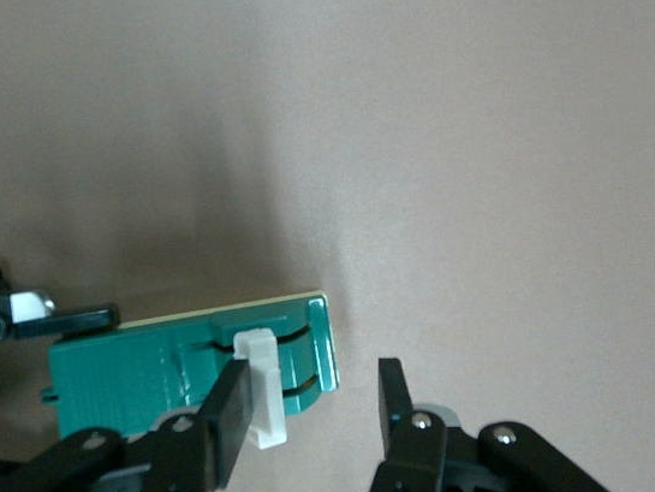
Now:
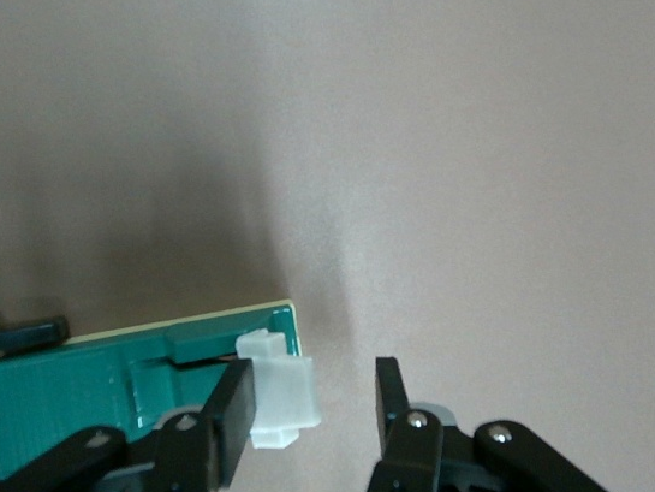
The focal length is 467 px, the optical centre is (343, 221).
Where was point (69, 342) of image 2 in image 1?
[121, 326]
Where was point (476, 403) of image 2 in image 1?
[495, 391]
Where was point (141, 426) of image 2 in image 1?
[188, 404]
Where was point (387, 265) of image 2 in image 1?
[412, 259]
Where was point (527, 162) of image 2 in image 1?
[546, 163]
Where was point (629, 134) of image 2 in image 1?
[645, 135]
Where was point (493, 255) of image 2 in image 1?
[513, 251]
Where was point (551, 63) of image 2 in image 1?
[570, 67]
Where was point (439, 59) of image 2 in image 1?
[463, 64]
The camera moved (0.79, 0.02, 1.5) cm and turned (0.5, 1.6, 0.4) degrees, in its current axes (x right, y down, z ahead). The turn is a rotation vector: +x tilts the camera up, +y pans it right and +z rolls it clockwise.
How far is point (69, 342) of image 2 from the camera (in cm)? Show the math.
Match in image 1: (121, 326)
Lens distortion: small
With the camera's turn undone = (121, 326) rotated by (-0.5, -1.6, -0.4) degrees = (105, 333)
Shift in x = 105 - 69 = 36 px
Pixels from centre = 105 - 343 = -238 px
Depth = (focal length · move right - pixels from centre · move ahead) / shift = (467 · 0.79 - (-238) · 1.5) / 36 = (368.93 - (-357)) / 36 = 725.93 / 36 = 20.2 cm
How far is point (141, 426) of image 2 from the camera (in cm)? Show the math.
Match in image 1: (188, 404)
Lens distortion: small
With the camera's turn undone = (188, 404) rotated by (-0.5, -1.6, -0.4) degrees = (174, 412)
Shift in x = 174 - 141 = 33 px
Pixels from centre = 174 - 343 = -169 px
Depth = (focal length · move right - pixels from centre · move ahead) / shift = (467 · 0.79 - (-169) · 1.5) / 33 = (368.93 - (-253.5)) / 33 = 622.43 / 33 = 18.9 cm
